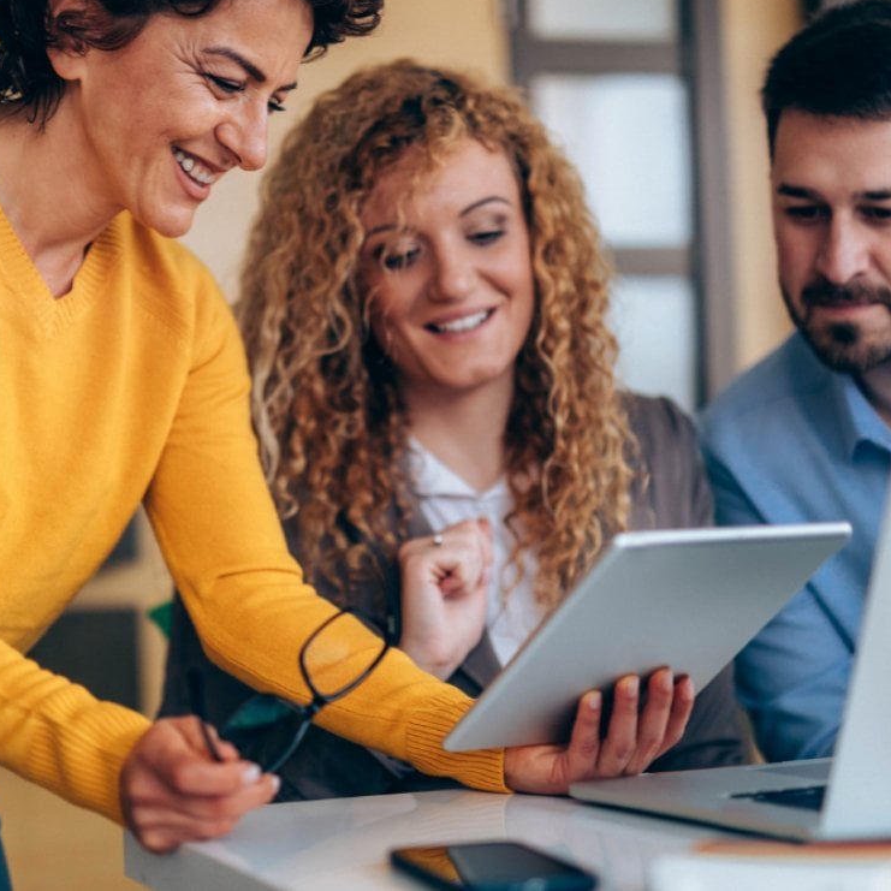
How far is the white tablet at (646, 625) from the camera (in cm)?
101.4
